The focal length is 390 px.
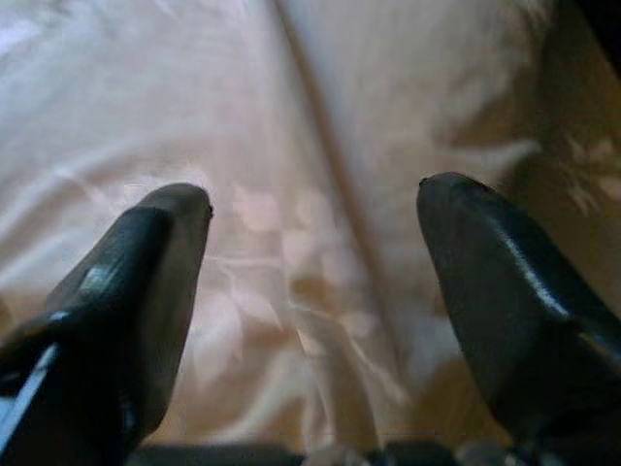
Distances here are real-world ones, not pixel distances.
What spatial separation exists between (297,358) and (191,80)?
0.627 feet

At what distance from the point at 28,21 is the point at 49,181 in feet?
0.477

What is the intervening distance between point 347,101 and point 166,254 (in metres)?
0.179

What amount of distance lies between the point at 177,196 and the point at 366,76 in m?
0.179

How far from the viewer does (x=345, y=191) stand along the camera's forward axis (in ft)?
0.649

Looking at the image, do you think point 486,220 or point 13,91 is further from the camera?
point 13,91

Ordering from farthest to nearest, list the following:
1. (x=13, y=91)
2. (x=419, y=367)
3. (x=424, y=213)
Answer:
(x=13, y=91) > (x=419, y=367) > (x=424, y=213)

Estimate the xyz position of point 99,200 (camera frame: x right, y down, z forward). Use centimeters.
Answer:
(-12.0, -1.5, 22.0)

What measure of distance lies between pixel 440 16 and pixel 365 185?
131 mm

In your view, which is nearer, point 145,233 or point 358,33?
point 145,233

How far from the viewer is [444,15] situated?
24.3 cm

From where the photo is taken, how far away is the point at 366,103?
0.725 feet

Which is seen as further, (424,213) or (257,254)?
(257,254)

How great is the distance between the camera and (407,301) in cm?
17.4

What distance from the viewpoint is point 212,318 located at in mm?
176

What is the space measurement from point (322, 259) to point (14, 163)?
0.653 ft

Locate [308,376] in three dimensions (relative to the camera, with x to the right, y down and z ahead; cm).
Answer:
(-0.1, 6.3, 16.4)

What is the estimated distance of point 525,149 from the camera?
7.96 inches

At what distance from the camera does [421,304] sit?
0.174 metres

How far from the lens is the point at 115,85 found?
26.1 cm

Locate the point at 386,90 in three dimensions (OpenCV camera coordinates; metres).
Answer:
(0.044, -0.079, 0.224)

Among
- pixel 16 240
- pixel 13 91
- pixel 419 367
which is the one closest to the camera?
pixel 419 367

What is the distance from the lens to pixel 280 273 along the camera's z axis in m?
0.182
